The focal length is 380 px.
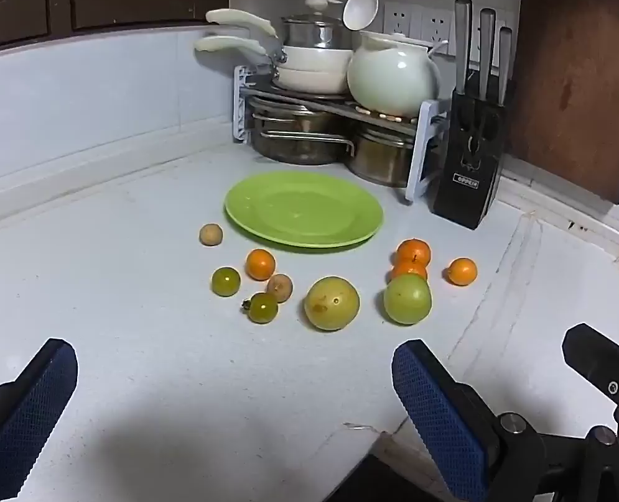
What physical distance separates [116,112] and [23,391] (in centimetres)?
61.3

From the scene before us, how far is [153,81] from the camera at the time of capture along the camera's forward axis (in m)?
0.587

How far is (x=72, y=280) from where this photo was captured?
365 millimetres

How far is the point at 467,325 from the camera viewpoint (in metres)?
0.386

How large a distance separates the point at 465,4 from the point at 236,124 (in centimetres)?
52.0

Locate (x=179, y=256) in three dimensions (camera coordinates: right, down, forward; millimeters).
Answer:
(-151, 8, 429)

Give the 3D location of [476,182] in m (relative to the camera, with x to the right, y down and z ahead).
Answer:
(0.260, -0.099, 0.543)

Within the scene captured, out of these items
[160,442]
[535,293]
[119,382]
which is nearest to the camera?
[160,442]

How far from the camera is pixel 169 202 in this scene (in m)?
0.540

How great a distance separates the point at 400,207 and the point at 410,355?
20.54 inches

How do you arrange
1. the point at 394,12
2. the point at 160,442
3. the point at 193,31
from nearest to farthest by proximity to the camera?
the point at 160,442 < the point at 193,31 < the point at 394,12

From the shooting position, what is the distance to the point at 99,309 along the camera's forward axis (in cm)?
33.6

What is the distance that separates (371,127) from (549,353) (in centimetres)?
46.1

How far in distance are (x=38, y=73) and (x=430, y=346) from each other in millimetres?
626

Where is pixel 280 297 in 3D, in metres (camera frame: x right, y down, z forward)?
(-0.028, 0.046, 0.376)

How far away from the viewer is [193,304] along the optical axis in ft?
1.199

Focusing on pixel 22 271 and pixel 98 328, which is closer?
pixel 98 328

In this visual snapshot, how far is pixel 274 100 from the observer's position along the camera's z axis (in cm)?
66.9

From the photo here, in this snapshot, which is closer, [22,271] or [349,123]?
[22,271]

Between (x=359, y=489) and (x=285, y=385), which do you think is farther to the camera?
(x=285, y=385)

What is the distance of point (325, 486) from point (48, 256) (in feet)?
1.321

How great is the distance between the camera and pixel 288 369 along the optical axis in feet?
1.032

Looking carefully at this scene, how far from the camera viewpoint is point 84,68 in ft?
1.546
